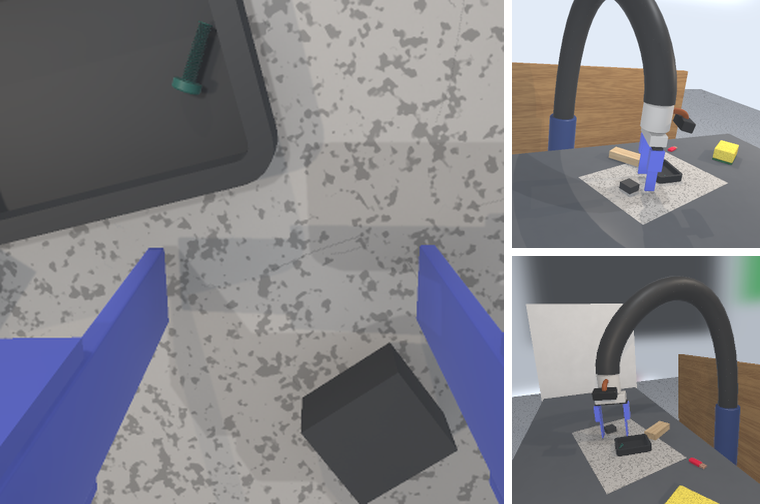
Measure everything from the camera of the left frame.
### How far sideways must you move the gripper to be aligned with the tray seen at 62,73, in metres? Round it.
Left: 0.06 metres.

